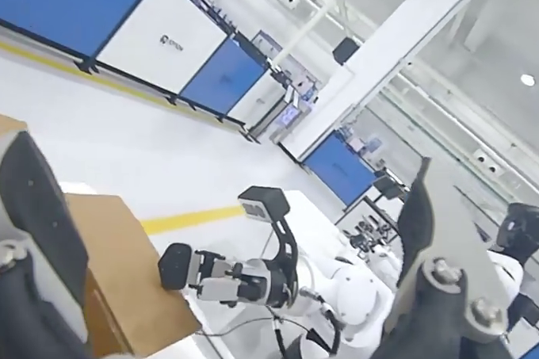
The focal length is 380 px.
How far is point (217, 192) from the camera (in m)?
3.47
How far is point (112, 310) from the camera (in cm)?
39.6
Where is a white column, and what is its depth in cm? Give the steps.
Location: (426, 0)
Edges: (383, 22), (416, 52)
Apparent size = √((416 − 383)² + (52 − 22)²) = 45 px
Physical size ≈ 80.2 cm
Distance from the camera = focal length × physical size / apparent size = 380 × 80.2 / 45 = 677.2 cm
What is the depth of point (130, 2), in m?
3.13
